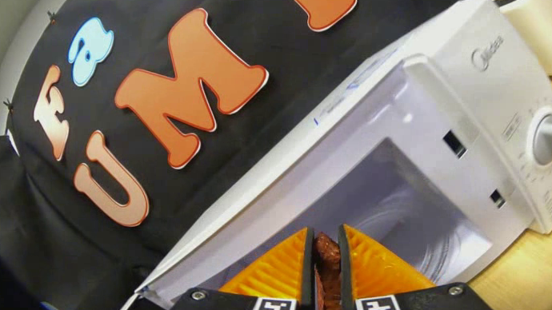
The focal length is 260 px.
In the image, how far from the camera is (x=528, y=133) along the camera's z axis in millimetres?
103

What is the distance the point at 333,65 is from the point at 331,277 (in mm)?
547

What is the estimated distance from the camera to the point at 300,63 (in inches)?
21.92

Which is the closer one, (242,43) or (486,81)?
(486,81)

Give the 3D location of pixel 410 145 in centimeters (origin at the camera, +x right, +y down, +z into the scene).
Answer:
(8.0, -0.4, 13.9)

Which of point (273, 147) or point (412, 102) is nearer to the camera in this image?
point (412, 102)

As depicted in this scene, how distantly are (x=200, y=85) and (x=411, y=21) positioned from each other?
0.57m

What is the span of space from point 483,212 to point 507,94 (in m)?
0.11

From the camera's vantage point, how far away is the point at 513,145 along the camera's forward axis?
4.20 inches

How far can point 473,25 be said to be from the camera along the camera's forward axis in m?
0.09

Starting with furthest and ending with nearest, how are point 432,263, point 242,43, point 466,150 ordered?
point 242,43 > point 432,263 > point 466,150

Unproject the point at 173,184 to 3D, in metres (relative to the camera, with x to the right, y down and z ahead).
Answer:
(-0.279, 0.097, 0.655)

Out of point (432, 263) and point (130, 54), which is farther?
point (130, 54)

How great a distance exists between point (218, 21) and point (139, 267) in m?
0.89

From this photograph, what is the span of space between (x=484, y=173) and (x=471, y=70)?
88mm

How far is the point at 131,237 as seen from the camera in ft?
2.30

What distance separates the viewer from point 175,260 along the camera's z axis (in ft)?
0.58

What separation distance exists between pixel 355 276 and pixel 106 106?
79.0 cm

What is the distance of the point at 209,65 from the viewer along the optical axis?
1.890 feet

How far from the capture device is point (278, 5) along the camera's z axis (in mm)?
530

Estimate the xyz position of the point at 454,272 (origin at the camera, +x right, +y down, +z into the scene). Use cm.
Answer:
(15.9, 14.0, 18.0)

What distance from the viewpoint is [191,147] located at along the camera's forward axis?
0.62m

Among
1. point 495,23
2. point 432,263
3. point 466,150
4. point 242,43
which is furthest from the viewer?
point 242,43
